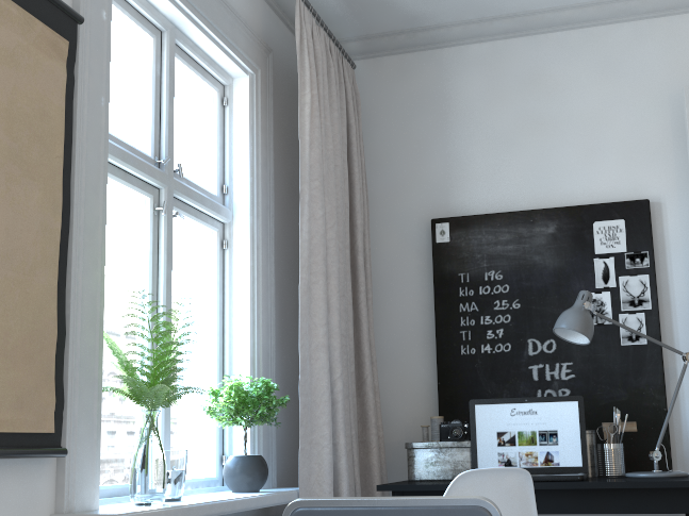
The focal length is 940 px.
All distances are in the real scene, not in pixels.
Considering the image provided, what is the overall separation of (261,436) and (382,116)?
5.73ft

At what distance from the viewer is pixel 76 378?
2.37 metres

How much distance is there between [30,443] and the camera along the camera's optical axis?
2.14 m

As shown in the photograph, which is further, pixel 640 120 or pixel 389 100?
pixel 389 100

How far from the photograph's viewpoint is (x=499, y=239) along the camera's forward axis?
4173mm

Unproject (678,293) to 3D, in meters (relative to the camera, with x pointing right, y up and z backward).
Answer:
(1.41, -0.15, -3.97)

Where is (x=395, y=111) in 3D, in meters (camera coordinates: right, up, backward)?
(0.24, 0.70, -4.49)

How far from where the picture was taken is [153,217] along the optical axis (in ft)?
10.1

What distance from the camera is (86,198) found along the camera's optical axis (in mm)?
2487

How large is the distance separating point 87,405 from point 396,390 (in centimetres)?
205

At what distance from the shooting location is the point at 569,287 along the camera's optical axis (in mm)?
4044

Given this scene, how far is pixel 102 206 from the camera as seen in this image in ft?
8.37

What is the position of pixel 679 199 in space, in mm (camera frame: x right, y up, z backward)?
(1437, 251, -4033)

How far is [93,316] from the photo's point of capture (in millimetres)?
2469

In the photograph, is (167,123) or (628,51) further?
(628,51)

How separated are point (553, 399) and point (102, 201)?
6.44 ft

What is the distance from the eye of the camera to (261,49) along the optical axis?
12.6 ft

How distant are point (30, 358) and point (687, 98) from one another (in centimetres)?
292

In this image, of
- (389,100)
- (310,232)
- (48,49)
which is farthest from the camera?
(389,100)

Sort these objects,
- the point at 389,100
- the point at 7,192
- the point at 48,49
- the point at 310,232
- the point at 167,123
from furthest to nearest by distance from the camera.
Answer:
the point at 389,100
the point at 310,232
the point at 167,123
the point at 48,49
the point at 7,192

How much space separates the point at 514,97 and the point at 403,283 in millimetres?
997

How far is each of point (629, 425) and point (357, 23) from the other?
215 centimetres

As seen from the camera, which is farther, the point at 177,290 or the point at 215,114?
the point at 215,114
